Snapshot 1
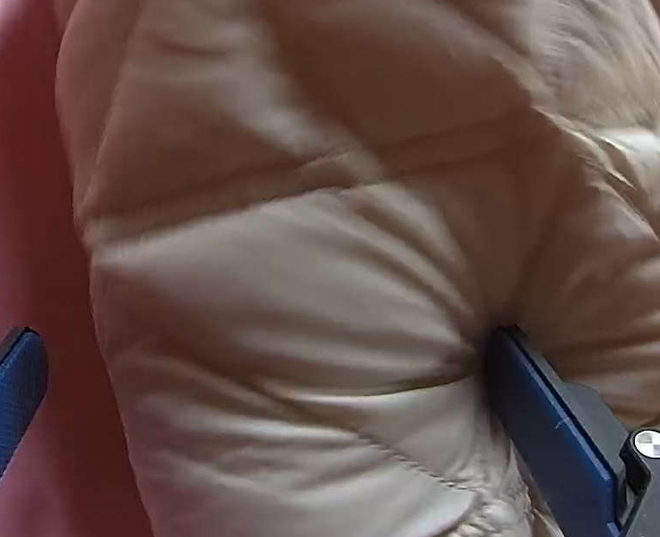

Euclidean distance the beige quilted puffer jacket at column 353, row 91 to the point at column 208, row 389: 5.4 cm
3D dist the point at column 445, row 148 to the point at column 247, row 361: 4.7 cm
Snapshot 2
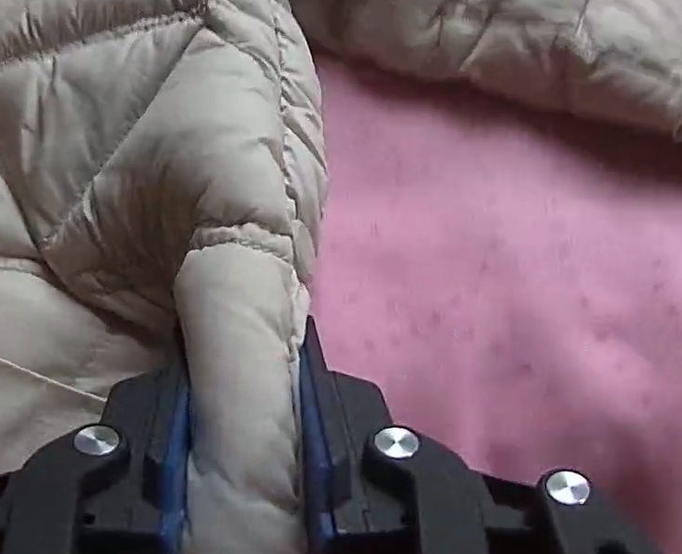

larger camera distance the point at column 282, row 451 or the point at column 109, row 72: the point at column 109, row 72
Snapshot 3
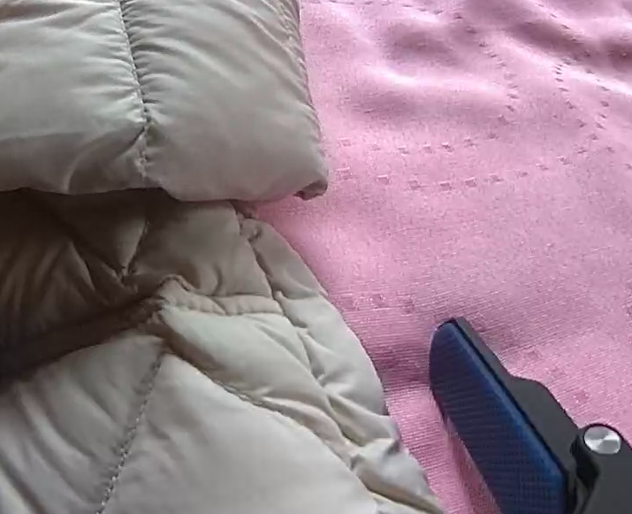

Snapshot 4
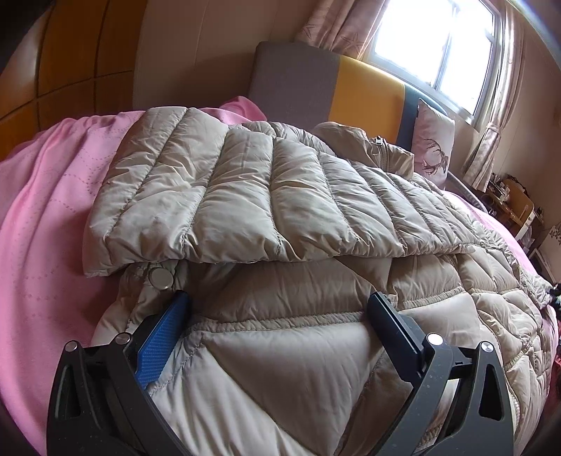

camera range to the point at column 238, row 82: 98.8 cm
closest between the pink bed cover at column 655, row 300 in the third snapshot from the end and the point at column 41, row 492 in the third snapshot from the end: the point at column 41, row 492 in the third snapshot from the end
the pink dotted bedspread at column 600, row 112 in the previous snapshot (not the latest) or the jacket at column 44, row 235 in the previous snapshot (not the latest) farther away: the pink dotted bedspread
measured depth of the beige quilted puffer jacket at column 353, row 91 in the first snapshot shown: 8.2 cm
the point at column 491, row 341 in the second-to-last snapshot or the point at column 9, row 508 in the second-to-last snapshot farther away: the point at column 491, row 341 in the second-to-last snapshot
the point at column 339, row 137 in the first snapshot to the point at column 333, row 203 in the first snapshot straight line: 1.1 cm
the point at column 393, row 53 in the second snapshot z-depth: 20.3 cm
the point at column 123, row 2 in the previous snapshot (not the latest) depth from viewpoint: 10.6 cm
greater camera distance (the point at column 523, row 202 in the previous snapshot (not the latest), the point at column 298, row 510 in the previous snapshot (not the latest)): the point at column 523, row 202 in the previous snapshot (not the latest)
